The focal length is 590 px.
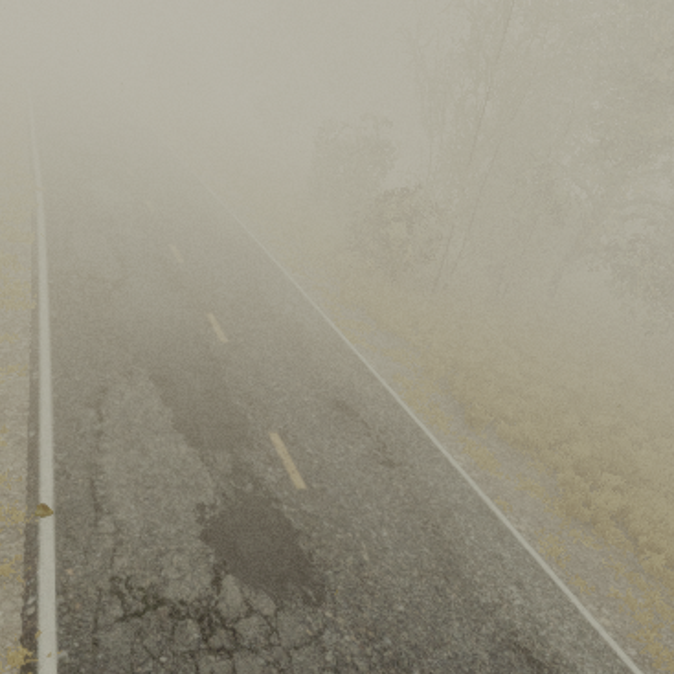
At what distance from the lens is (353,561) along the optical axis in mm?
7725

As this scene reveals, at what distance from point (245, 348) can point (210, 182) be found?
18.8 m

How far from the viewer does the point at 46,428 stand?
8527 mm

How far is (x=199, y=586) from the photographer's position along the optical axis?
21.5 feet

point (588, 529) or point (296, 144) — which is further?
point (296, 144)

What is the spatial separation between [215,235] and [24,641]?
1649 cm

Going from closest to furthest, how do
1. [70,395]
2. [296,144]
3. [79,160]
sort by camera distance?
[70,395], [79,160], [296,144]

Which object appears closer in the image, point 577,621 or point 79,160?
point 577,621

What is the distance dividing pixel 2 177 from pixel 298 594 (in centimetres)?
1953

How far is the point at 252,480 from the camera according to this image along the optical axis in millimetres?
8699

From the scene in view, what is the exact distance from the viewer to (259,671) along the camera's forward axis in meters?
5.77

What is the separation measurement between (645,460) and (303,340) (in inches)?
326

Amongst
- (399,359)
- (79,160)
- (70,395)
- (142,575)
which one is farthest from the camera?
(79,160)

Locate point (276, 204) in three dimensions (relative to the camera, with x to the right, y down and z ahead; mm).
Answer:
(-2846, -5848, 27627)

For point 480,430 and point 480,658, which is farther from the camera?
point 480,430

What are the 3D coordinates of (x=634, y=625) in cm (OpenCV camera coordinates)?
(450, 440, 874)

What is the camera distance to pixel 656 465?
44.9ft

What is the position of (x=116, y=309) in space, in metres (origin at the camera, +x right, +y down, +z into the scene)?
(-4.91, -0.57, 12.90)

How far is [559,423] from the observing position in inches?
548

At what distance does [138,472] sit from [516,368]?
485 inches
